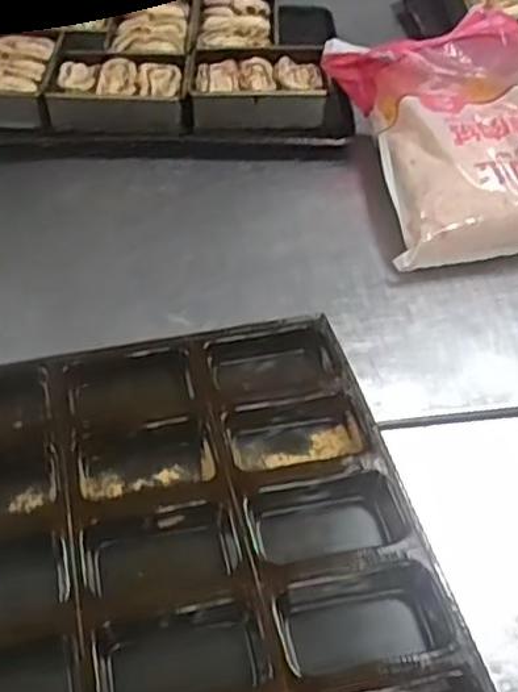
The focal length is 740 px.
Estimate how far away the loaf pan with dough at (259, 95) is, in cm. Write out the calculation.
Edges: (190, 91), (328, 91)
Real size ≈ 19.4 cm
Size in pixels = 328 - 190 = 138 px
Depth = focal length * real size / size in pixels = 740 * 19.4 / 138 = 104.0 cm
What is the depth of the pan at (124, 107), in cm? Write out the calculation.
Edges: (43, 94), (185, 101)
Real size ≈ 20.0 cm
Size in pixels = sqrt((185 - 43)^2 + (101 - 94)^2) = 142 px
Depth = focal length * real size / size in pixels = 740 * 20.0 / 142 = 104.2 cm
